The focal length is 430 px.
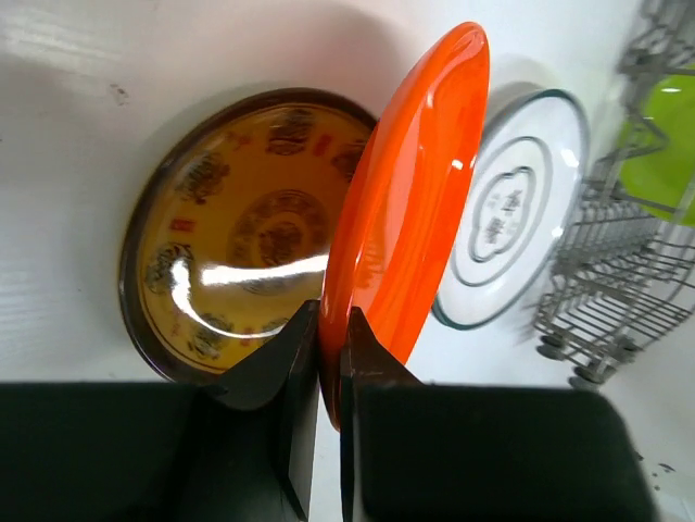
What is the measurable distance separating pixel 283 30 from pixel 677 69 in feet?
1.343

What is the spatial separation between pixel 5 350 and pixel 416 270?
169 millimetres

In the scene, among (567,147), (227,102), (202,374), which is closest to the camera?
(227,102)

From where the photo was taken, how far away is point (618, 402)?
96.4 cm

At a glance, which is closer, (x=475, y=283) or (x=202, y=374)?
(x=202, y=374)

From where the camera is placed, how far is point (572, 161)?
13.30 inches

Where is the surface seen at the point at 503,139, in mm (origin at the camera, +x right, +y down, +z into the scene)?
(102, -82, 277)

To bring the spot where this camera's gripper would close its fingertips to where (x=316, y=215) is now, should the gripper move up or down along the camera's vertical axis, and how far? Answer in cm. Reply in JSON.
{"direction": "up", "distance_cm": 4.1}

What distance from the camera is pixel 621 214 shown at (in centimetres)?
51.8

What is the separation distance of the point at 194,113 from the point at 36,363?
0.370 ft

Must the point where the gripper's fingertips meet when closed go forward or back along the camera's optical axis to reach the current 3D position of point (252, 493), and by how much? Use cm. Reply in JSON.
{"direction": "back", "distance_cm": 9.6}

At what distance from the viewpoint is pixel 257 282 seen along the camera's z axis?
0.209 meters

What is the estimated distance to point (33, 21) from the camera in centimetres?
12.2

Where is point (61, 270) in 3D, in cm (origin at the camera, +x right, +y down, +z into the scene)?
(-10.4, 0.2, 15.3)

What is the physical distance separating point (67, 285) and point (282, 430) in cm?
13.9

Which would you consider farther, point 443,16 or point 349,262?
point 443,16

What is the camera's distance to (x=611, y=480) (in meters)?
0.030

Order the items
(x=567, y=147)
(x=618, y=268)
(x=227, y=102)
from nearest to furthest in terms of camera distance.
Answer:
(x=227, y=102) → (x=567, y=147) → (x=618, y=268)

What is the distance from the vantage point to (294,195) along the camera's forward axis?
7.92 inches

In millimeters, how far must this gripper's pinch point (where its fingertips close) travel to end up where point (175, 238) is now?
71

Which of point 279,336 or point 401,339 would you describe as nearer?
point 279,336

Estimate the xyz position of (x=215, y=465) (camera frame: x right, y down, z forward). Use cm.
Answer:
(-1.2, 1.9, 3.9)

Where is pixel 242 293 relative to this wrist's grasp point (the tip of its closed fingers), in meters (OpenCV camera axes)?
(-0.045, -0.003, 0.057)

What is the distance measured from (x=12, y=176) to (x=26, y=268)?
0.106 feet

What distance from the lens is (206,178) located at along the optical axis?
0.552 ft

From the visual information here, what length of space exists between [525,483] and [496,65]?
27.8cm

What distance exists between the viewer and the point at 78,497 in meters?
0.029
